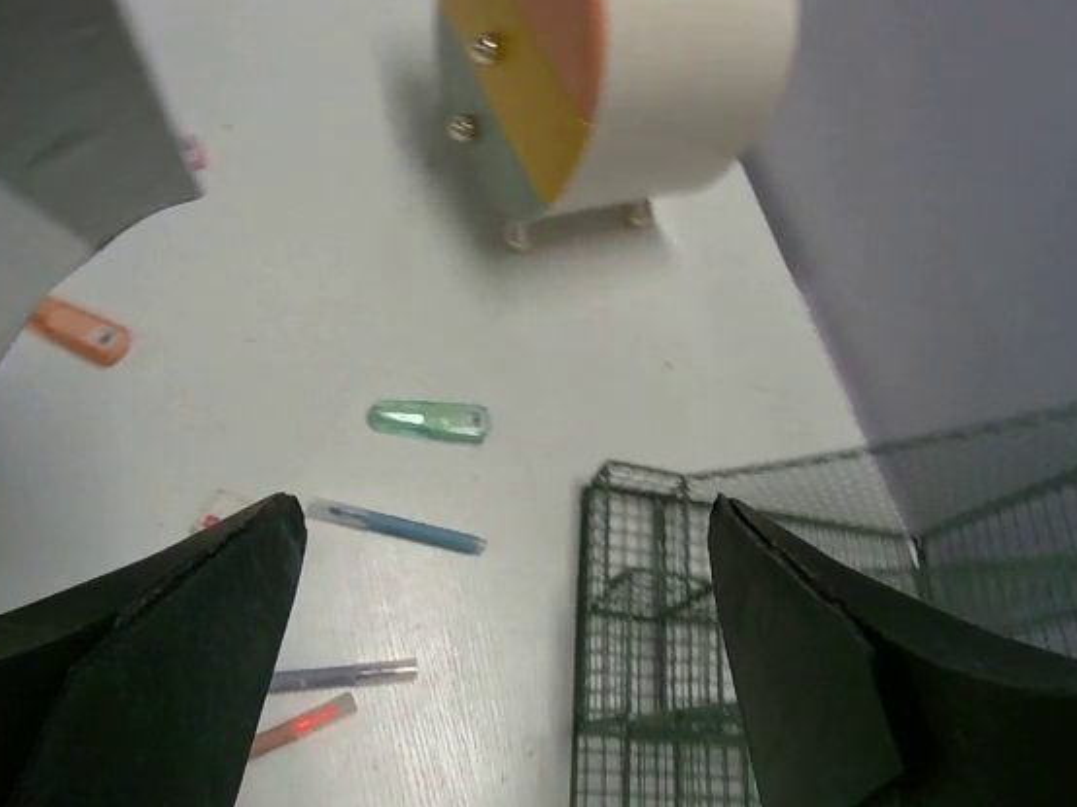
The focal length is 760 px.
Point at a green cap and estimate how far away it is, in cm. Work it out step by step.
Position in the image: (430, 421)
Edge pixels: (367, 417), (488, 425)
Span in the image = √((488 - 367)² + (425 - 417)²) = 121 px
Physical span ≈ 8.7 cm
Distance from the camera = focal length × physical span / span in the image = 760 × 8.7 / 121 = 54.6 cm
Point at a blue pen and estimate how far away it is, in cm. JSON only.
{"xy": [397, 527], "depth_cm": 51.3}
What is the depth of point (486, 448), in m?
0.564
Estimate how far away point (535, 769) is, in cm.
48.1
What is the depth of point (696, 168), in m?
0.585
